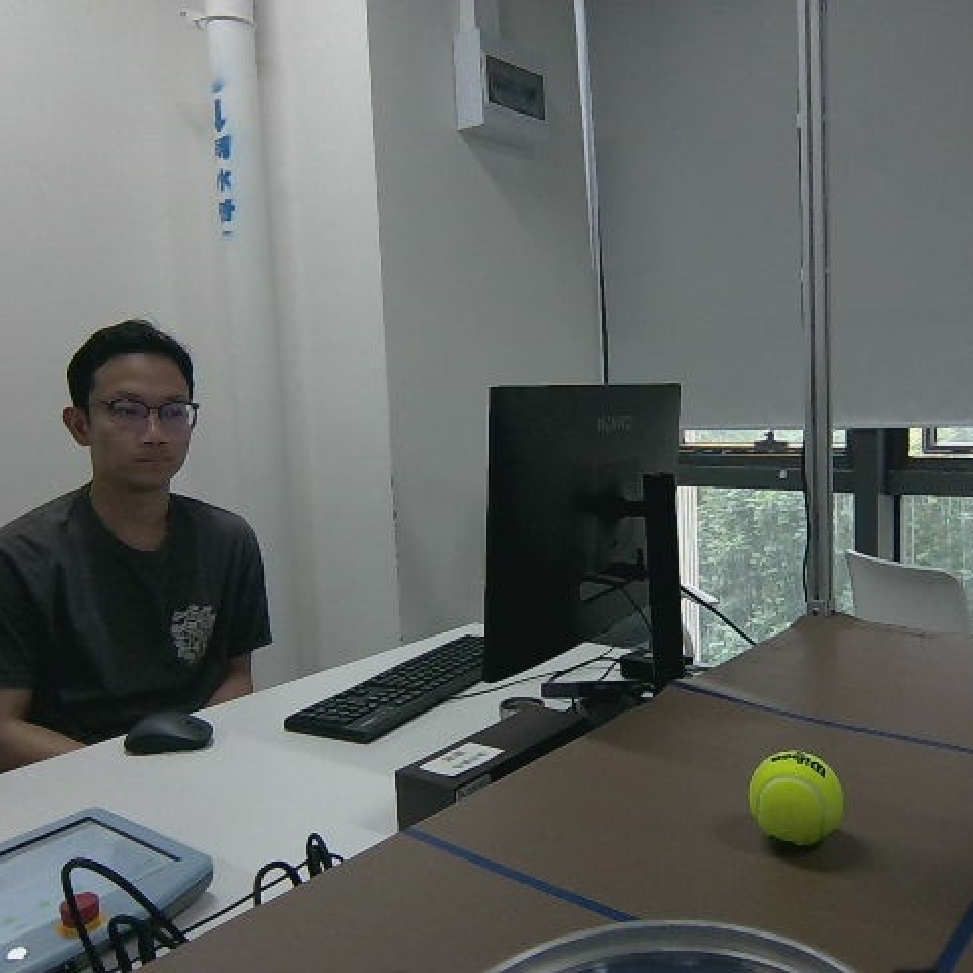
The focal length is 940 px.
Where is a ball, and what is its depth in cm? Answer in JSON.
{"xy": [795, 791], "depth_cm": 67.7}
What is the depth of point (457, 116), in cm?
234.5
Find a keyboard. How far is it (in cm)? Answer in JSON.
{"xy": [359, 714], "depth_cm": 123.8}
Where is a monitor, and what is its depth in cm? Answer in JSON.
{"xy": [584, 556], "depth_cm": 115.1}
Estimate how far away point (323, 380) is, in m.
2.323
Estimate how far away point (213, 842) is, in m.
0.929
